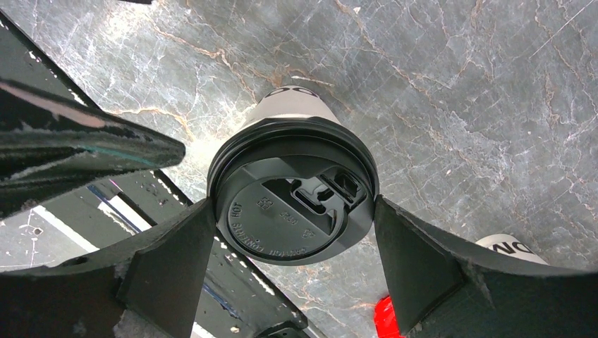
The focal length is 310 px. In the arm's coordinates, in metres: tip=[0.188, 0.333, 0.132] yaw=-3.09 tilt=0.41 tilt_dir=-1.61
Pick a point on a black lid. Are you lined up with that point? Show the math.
Black lid: pixel (293, 201)
Where the gripper would land: (294, 204)
Gap right in the picture ≈ 0.000 m
Gap up in the picture ≈ 0.003 m
Picture right, in the arm's axes = (cos(yaw), sin(yaw)) = (cos(-3.09), sin(-3.09)) = (-0.999, -0.052)
Picture up, in the arm's axes = (-sin(yaw), cos(yaw)) = (0.052, -0.999)
Move = gap right × picture right + gap up × picture up = 0.000 × (-0.999, -0.052) + 0.003 × (0.052, -0.999) = (0.000, -0.003) m
New position = tip + move = (0.188, 0.333) + (0.000, -0.003) = (0.188, 0.330) m
Length of the move = √(0.000² + (-0.003)²) = 0.003 m
Lined up (within 0.02 m)? 0.003 < 0.02, so yes
